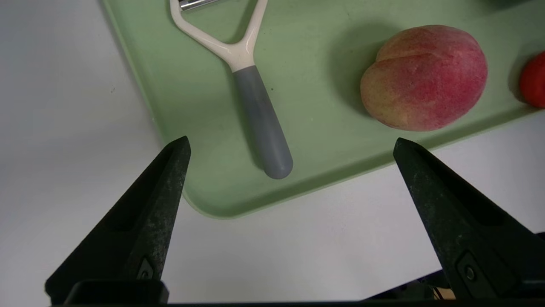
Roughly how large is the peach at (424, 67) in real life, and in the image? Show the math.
Real span ≈ 6.6 cm
Opposite edges: (424, 25), (424, 131)
Span in the image = 131 − 25 = 106 px
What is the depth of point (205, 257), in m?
0.24
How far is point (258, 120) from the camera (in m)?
0.20
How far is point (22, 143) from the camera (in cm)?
19.5
